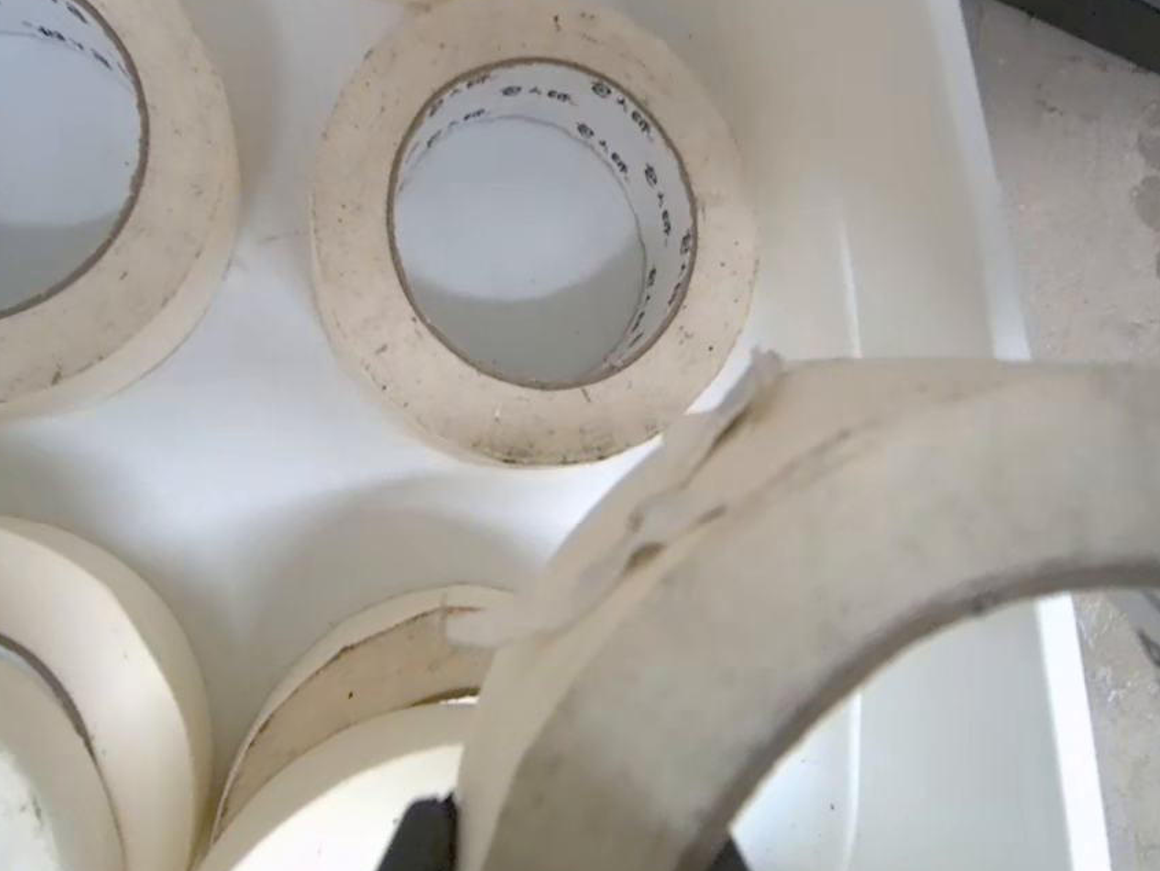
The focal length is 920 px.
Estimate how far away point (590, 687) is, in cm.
7.3
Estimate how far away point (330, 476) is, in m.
0.24
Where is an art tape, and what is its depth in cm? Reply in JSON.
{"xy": [501, 58], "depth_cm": 23.6}
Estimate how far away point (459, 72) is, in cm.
23.3
